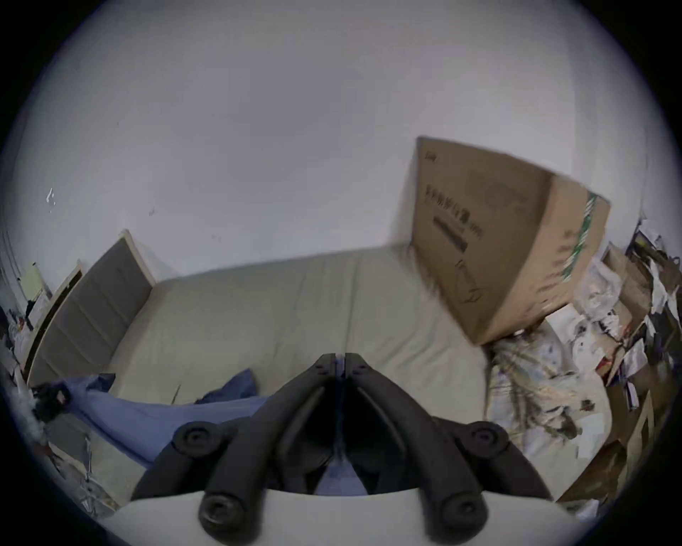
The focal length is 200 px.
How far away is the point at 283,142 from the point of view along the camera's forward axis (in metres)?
0.635

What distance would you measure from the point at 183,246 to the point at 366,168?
0.952m

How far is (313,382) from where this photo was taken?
0.260 feet

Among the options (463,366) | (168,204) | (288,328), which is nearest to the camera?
(463,366)

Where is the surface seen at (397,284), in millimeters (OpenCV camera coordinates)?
(211, 42, 729)

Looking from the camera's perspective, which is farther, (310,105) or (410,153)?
(410,153)

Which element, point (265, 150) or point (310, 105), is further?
point (265, 150)

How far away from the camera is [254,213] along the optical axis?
791 millimetres

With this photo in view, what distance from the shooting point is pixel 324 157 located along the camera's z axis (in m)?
0.694

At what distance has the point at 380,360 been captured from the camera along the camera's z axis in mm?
499

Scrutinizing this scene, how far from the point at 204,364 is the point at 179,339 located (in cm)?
20.1

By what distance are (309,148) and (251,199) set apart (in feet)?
1.038

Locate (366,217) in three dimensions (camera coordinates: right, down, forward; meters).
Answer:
(0.114, -0.248, 0.869)

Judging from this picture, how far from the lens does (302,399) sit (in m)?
0.068

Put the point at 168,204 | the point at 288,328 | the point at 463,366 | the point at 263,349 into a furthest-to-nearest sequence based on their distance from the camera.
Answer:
1. the point at 168,204
2. the point at 288,328
3. the point at 263,349
4. the point at 463,366

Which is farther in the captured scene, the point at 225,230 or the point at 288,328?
the point at 225,230

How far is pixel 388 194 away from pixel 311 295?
1.733ft

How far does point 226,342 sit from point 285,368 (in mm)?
240

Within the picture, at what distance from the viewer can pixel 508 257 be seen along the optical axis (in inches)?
13.77

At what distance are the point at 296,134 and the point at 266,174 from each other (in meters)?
0.195

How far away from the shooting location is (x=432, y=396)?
40.1cm

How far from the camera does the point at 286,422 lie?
54 millimetres

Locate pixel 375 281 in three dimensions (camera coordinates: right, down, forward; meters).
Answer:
(0.130, 0.029, 0.753)
